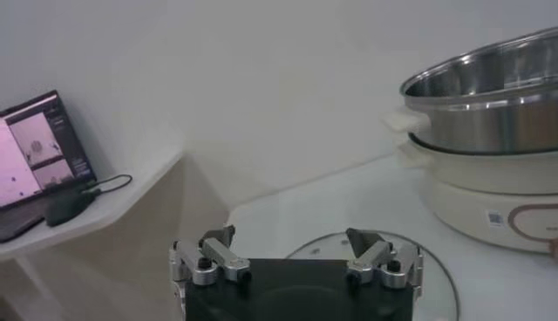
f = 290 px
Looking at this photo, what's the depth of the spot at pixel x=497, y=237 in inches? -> 14.9 inches.
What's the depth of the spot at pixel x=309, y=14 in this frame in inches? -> 25.4 inches.
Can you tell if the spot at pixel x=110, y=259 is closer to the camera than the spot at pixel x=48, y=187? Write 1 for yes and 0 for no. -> 0
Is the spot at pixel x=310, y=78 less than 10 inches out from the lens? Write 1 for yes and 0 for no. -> 0
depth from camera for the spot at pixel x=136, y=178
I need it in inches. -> 25.4 inches.
